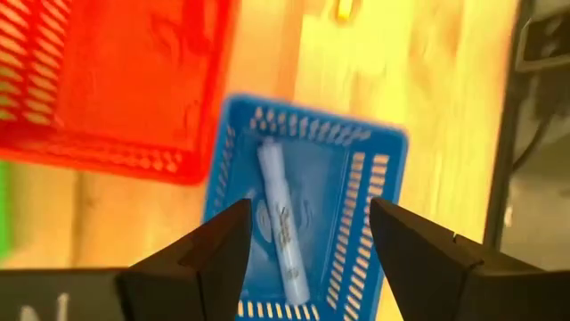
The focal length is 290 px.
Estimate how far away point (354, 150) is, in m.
0.215
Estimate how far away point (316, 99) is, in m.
0.224
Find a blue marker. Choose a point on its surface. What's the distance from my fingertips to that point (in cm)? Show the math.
Where the fingertips would meet: at (314, 213), depth ≈ 11.0 cm
Blue marker: at (280, 221), depth ≈ 20.6 cm
Forward = object depth - fingertip depth = 20.6 - 11.0 = 9.6 cm
Right of the fingertips ≈ -1.5 cm
Down from the fingertips ≈ 2.3 cm
Distance = √(forward² + right² + down²) = √(9.6² + (-1.5)² + 2.3²) = 10.0 cm
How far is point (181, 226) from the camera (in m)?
0.206
